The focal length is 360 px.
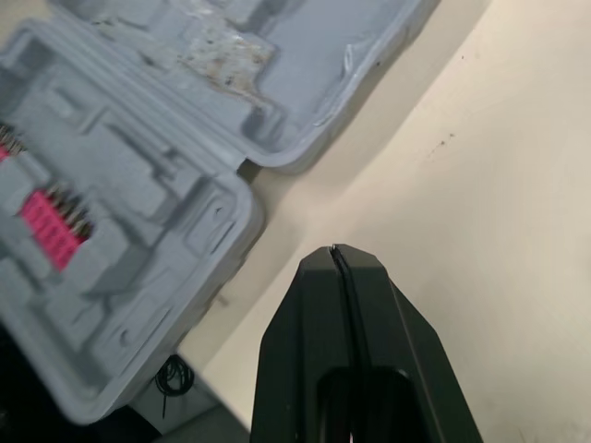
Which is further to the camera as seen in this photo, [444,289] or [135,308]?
[135,308]

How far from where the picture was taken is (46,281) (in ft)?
0.568

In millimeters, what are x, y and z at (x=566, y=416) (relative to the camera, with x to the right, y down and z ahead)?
(88, 64, 117)

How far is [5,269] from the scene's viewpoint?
17.7 cm

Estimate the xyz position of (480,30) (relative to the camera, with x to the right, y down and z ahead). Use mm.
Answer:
(77, -81, 151)

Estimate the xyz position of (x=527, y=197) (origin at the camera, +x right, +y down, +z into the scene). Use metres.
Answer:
(0.086, -0.010, 0.134)

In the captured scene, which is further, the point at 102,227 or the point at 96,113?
the point at 96,113

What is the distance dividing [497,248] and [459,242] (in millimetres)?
13

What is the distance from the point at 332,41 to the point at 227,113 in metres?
0.057

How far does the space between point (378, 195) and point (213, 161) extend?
2.75 inches

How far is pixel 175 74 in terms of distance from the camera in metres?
0.178

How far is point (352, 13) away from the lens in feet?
0.531

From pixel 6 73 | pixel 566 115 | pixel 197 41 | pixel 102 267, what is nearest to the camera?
pixel 566 115

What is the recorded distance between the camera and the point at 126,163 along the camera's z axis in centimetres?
16.7

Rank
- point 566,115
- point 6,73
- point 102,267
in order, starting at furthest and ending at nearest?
point 6,73, point 102,267, point 566,115

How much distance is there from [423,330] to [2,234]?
0.221 metres

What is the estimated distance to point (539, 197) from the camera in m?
0.133

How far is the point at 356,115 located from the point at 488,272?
83 mm

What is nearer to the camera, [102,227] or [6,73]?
[102,227]

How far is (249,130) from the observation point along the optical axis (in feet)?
0.512

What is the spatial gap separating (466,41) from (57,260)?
0.684 ft

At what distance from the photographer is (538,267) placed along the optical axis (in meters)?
0.129

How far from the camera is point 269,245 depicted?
159 millimetres
